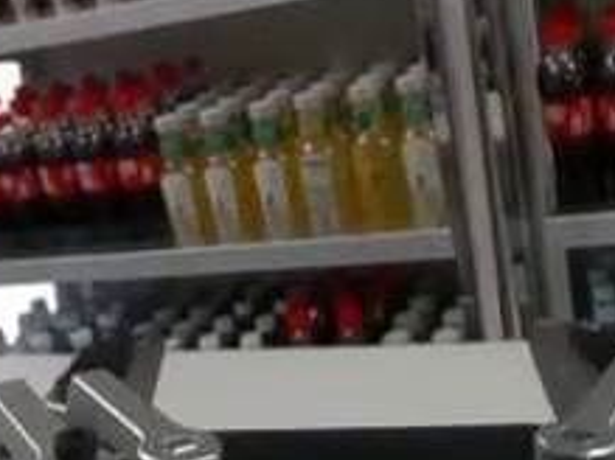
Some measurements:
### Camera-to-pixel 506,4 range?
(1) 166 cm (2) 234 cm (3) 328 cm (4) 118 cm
(4)

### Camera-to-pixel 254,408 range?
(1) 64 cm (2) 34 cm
(1)

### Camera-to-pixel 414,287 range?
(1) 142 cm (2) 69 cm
(1)

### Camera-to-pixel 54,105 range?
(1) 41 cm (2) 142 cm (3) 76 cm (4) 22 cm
(2)

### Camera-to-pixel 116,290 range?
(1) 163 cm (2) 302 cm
(1)

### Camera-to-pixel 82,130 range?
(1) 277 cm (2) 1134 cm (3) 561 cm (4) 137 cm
(4)

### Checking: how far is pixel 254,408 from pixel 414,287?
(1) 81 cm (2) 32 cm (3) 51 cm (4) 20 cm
(1)

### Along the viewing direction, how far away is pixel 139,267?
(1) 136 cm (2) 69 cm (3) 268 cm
(1)

